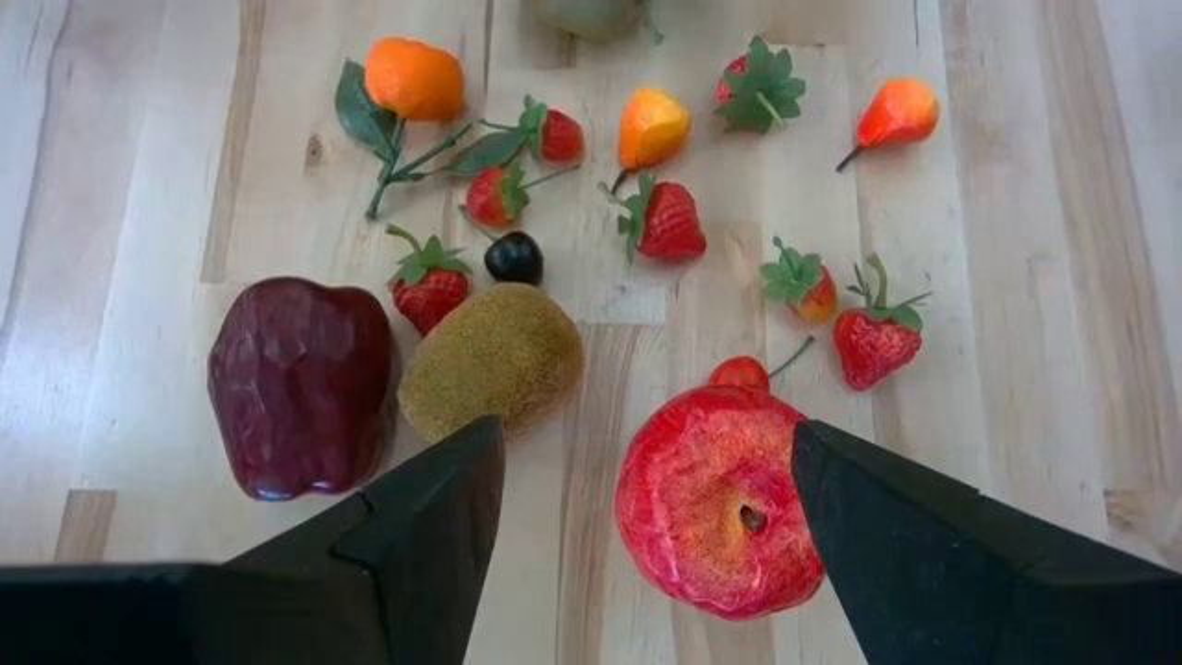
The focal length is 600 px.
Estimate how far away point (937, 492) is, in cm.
7.5
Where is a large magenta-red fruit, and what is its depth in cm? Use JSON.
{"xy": [301, 357], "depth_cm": 20.8}
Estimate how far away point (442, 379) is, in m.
0.212
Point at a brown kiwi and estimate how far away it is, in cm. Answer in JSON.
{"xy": [499, 357], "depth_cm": 21.2}
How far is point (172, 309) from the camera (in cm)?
27.6
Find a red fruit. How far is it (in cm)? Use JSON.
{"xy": [429, 283], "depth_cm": 24.5}
